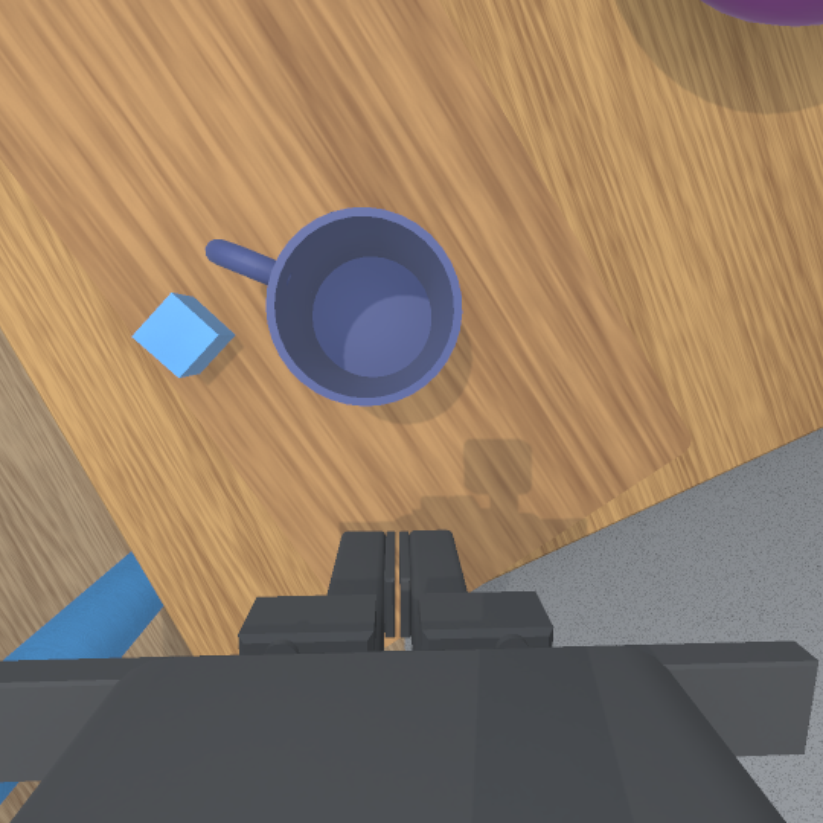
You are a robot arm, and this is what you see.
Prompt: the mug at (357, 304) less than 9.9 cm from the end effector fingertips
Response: No

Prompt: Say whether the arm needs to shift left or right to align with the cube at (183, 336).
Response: Left

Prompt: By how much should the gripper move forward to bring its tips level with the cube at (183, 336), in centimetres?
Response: About 13.1 cm

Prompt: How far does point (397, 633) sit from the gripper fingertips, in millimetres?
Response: About 200 mm

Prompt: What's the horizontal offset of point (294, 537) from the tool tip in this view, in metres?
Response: 0.059 m left

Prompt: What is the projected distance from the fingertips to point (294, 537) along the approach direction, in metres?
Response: About 0.157 m

